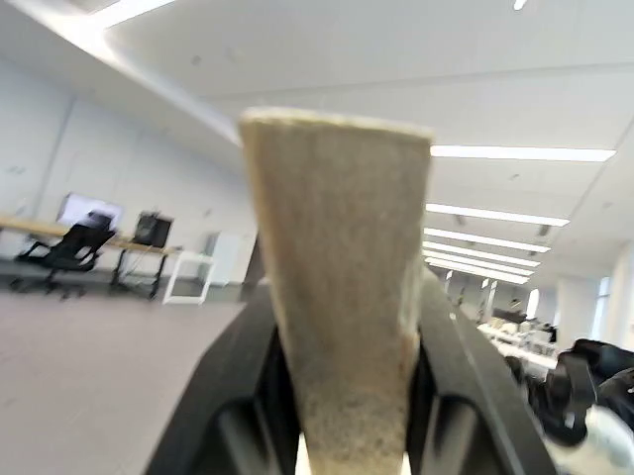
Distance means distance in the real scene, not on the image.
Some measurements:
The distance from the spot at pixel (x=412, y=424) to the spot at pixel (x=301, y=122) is 6.3 cm.
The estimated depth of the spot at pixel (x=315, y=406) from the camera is 6.3 cm.
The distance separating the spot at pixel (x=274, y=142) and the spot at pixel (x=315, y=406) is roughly 5.3 cm.
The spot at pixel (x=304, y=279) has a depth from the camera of 5.5 cm.
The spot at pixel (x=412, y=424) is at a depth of 6.3 cm.
